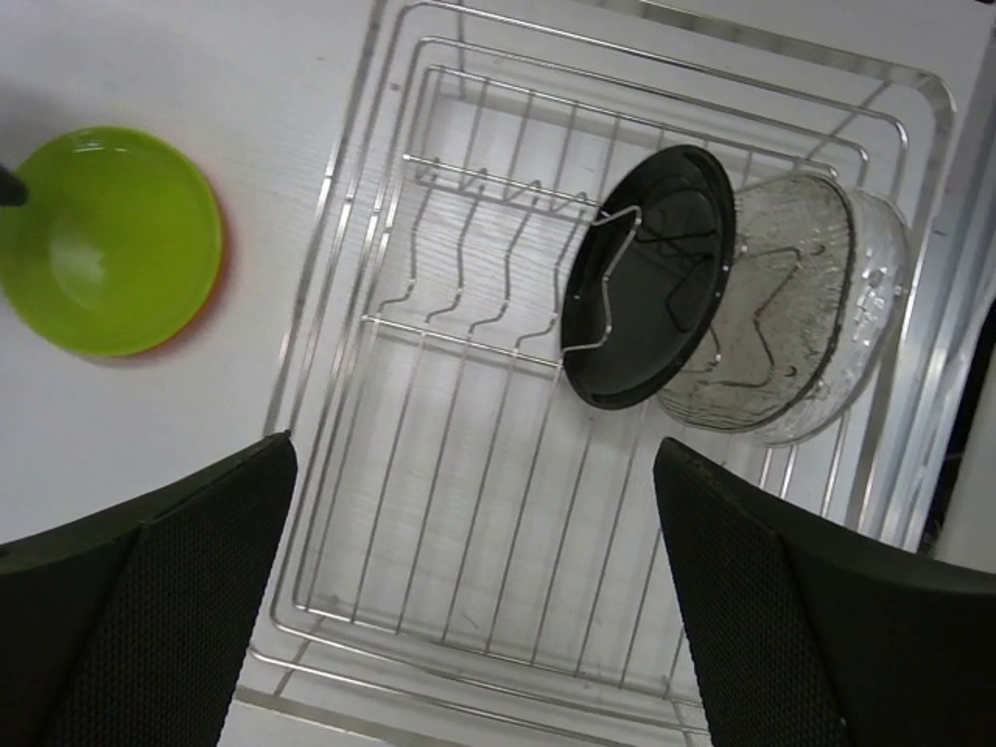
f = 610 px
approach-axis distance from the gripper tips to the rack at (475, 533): 0.102 metres
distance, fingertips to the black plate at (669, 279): 0.202 metres
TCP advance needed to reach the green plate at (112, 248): 0.248 metres
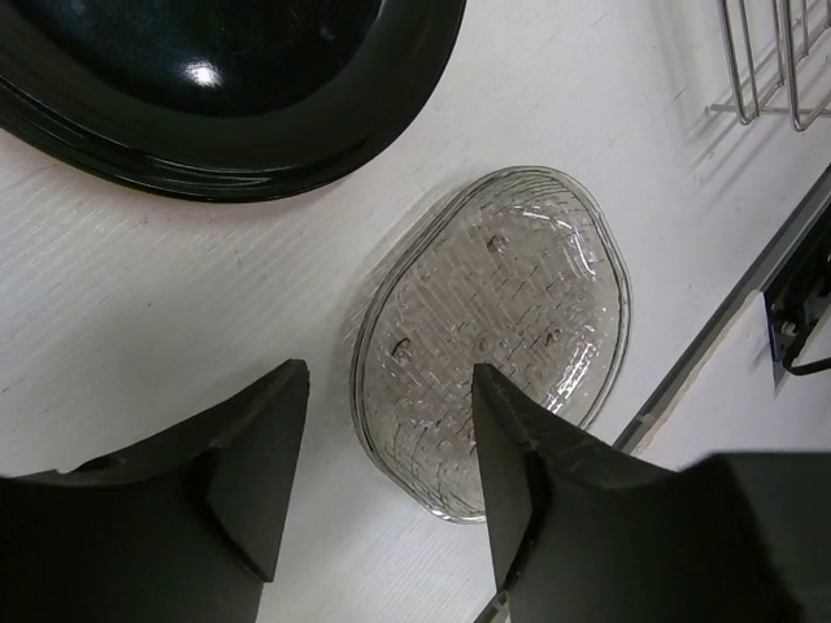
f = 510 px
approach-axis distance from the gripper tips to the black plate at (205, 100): 0.044 metres
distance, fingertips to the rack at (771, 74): 0.336 metres
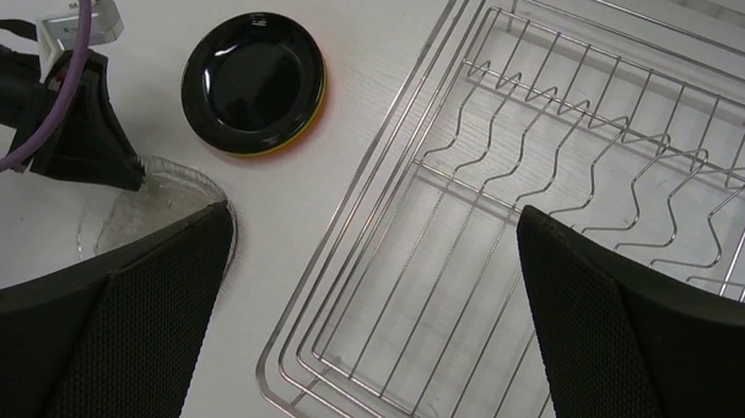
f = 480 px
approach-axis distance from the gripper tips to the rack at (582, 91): 0.262 metres
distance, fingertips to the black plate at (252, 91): 0.379 metres
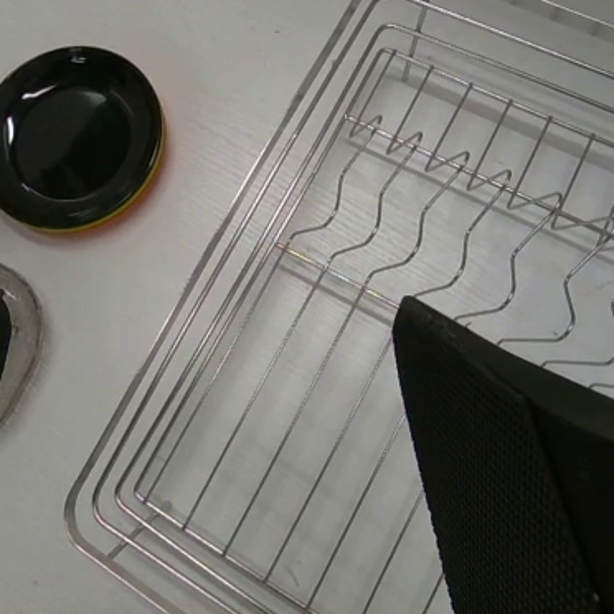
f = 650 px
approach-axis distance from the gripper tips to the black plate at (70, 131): 0.306 metres
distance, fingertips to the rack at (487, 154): 0.386 metres
